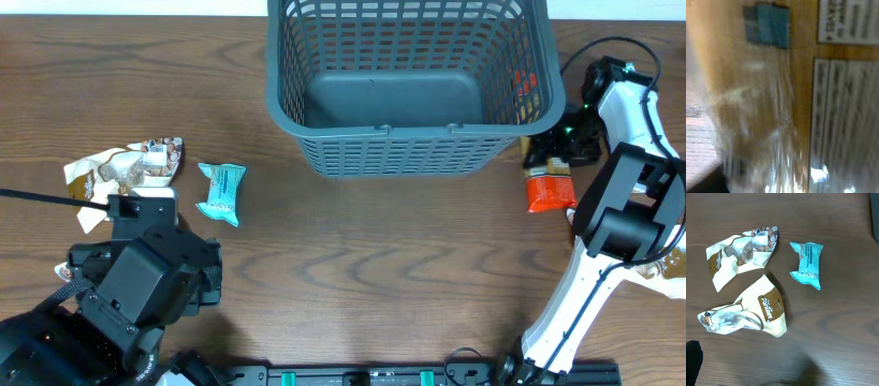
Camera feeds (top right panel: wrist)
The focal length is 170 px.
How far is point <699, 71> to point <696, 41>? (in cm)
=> Approx. 1.5 cm
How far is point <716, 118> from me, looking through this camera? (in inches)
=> Approx. 4.0 in
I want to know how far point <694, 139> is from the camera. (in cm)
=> Approx. 11.5 cm
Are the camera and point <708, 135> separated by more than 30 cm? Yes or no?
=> No
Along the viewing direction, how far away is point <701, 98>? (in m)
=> Approx. 0.097 m
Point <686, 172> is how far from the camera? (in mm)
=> Approx. 135 mm
